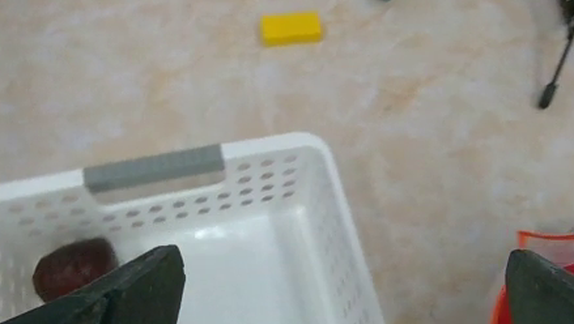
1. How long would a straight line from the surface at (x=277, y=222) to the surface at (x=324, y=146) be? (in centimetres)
8.8 centimetres
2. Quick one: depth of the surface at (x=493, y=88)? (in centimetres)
48.4 centimetres
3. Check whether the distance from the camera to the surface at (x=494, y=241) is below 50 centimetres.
yes
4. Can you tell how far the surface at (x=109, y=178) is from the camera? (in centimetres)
33.7 centimetres
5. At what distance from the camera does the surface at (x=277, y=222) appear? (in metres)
0.413 metres
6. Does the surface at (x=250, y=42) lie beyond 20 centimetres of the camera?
yes
